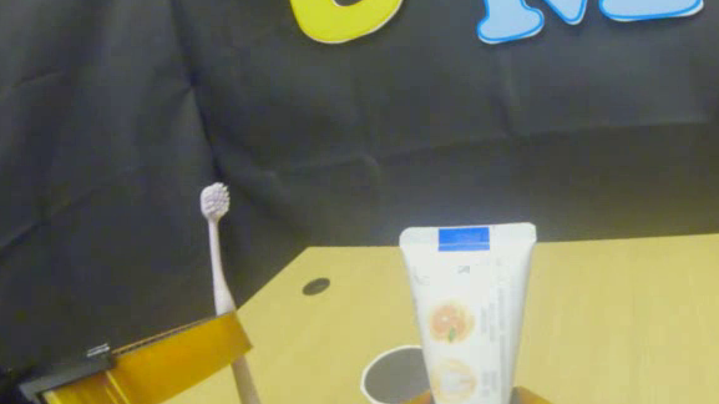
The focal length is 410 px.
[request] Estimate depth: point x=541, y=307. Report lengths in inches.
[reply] 17 inches
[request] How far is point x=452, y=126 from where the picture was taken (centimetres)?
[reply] 69 centimetres
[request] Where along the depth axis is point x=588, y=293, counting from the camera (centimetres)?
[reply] 43 centimetres
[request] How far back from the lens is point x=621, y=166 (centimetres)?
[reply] 52 centimetres
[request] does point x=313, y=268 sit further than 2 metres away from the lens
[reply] no
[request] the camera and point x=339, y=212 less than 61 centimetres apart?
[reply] no
